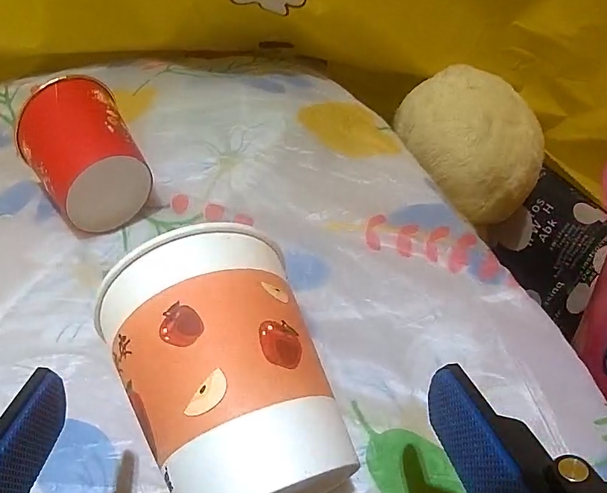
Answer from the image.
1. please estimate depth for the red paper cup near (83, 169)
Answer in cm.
Looks like 21 centimeters.
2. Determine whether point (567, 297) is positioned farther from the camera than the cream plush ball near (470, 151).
yes
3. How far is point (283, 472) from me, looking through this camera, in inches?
I'd estimate 4 inches.
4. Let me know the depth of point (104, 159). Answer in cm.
The depth is 21 centimeters.
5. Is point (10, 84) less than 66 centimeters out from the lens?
yes
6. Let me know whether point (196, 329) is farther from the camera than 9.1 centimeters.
yes
